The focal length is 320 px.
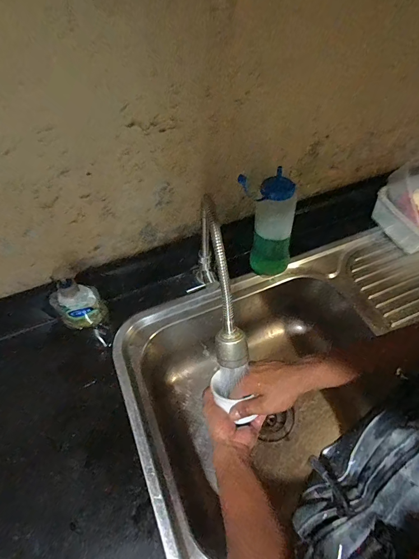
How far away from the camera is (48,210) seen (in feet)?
1.642

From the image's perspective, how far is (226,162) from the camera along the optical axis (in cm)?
57.9

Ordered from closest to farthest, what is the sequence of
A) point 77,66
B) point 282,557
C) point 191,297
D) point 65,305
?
point 282,557, point 77,66, point 65,305, point 191,297

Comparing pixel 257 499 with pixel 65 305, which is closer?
pixel 257 499

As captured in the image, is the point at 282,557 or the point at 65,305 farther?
the point at 65,305

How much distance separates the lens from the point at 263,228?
24.49 inches

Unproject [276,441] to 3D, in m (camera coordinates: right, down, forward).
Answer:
(0.144, 0.349, 0.698)

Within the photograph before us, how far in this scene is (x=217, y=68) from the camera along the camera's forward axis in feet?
1.461

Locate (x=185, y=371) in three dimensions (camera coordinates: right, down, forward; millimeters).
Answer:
(-58, 216, 765)

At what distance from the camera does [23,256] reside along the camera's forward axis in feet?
1.806

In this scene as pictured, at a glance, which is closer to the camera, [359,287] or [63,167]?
[63,167]

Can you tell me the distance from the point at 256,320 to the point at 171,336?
9.67 inches

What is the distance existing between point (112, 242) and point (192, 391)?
386mm

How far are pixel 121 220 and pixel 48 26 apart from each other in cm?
28.3

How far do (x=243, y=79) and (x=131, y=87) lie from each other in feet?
0.564

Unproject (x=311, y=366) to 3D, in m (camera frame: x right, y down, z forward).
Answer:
(0.147, 0.125, 0.467)

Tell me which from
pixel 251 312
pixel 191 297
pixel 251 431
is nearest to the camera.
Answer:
pixel 251 431

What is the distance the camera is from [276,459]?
0.681m

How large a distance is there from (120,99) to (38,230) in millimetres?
245

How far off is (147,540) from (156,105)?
0.604m

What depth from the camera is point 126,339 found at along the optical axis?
62.5cm

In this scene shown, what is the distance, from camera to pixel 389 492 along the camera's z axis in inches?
10.23

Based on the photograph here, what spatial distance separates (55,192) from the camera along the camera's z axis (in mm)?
485
